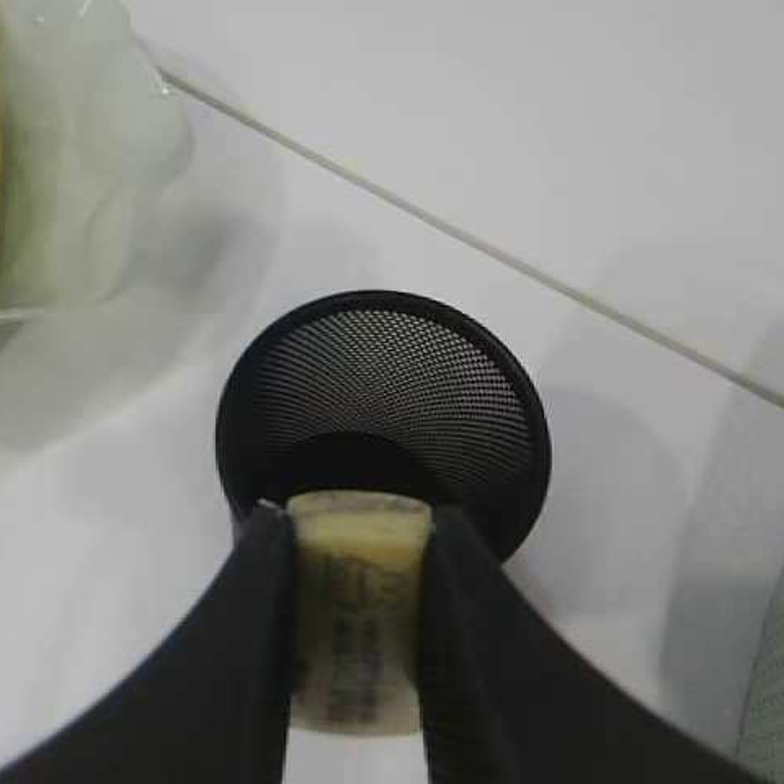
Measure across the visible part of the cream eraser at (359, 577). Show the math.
Real span ≈ 3.3 cm
Opposite edges: (359, 492), (359, 735)
Span in pixels = 735 - 492 = 243 px
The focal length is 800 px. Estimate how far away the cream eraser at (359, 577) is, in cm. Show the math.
Depth = focal length · real span / span in pixels = 800 · 3.3 / 243 = 10.9 cm
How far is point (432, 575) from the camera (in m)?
0.097
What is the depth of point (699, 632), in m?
0.283
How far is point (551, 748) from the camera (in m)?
0.063
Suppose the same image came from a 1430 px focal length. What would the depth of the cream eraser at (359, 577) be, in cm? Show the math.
Depth = focal length · real span / span in pixels = 1430 · 3.3 / 243 = 19.4 cm
